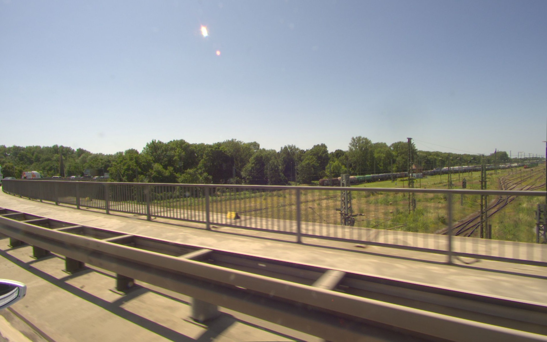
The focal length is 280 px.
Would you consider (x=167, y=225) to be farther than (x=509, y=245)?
No

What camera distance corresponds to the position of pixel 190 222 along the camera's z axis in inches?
284

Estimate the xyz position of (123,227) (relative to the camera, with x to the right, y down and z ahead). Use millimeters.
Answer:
(-3626, 1195, 6756)

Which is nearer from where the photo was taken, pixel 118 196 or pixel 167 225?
pixel 167 225

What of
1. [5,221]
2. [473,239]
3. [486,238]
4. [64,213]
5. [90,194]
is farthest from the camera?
[473,239]

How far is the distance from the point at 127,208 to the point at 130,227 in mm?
3855

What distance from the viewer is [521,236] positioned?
3455 centimetres

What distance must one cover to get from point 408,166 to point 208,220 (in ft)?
174

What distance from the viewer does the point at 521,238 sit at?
3388 centimetres

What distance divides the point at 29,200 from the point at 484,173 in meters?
38.8

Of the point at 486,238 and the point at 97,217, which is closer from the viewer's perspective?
the point at 97,217

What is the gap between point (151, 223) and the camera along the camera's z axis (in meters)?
7.13

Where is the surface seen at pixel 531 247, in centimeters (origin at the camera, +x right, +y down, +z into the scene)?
(2910, 776, 3163)

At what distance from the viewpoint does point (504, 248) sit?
3119 cm

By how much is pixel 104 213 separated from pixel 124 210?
98 centimetres

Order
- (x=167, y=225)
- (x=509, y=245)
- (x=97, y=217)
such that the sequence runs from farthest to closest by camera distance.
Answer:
(x=509, y=245) → (x=97, y=217) → (x=167, y=225)

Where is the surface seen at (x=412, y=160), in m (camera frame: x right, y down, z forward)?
(25.83, -2.82, 52.06)

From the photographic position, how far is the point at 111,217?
8280 mm

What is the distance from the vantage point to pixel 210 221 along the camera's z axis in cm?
638

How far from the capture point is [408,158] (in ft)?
170

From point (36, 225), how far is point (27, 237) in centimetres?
65

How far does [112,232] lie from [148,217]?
145cm

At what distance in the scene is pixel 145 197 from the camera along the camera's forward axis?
7.82m
